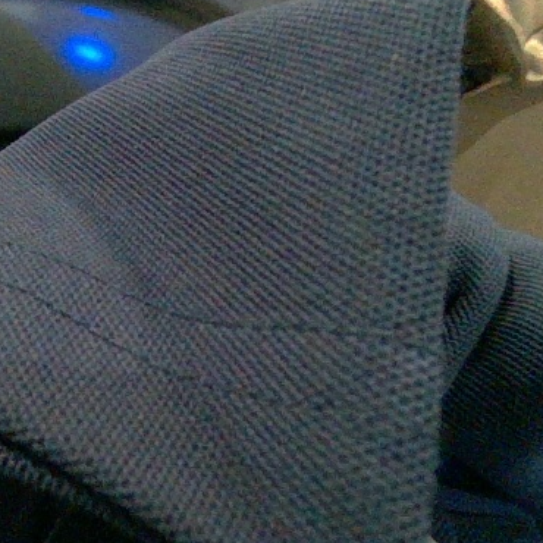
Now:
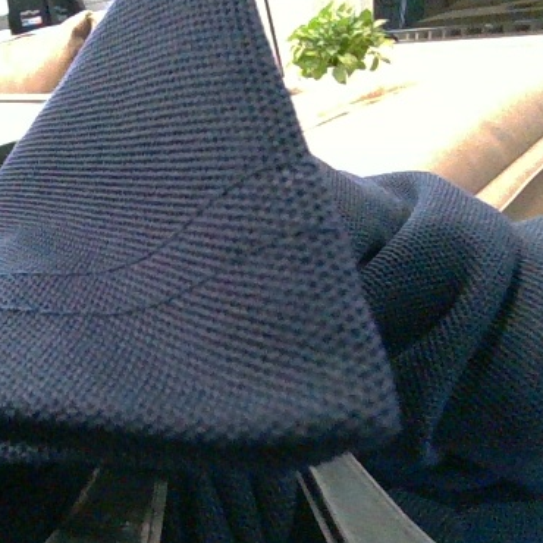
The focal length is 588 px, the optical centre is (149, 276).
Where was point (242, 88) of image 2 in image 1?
moved
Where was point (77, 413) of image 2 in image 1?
moved
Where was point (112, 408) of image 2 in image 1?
moved
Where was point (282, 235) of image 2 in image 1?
moved
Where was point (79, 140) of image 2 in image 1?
moved
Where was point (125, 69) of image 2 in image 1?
moved
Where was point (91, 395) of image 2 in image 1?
moved
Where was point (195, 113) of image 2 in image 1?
moved
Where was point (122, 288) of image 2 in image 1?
moved
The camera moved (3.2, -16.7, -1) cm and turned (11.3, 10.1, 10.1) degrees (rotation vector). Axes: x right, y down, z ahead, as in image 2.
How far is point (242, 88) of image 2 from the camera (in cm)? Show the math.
Match in image 1: it moved, so can't triangulate
Estimated depth ≈ 6.0 cm
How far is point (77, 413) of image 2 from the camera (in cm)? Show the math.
Match in image 1: it moved, so can't triangulate
Estimated depth ≈ 5.7 cm
